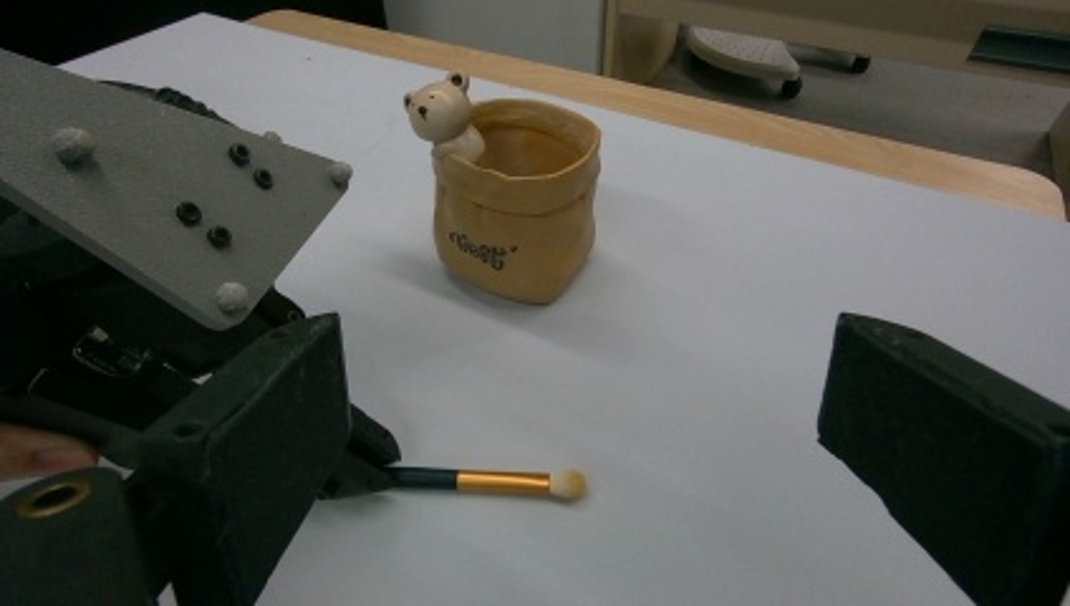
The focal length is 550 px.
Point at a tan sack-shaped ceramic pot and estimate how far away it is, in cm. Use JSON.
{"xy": [513, 200], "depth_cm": 23.2}
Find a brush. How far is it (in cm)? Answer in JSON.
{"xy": [564, 486], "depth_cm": 20.4}
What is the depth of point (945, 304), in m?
0.273
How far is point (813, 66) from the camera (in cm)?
182.8
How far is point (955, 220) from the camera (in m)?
0.319
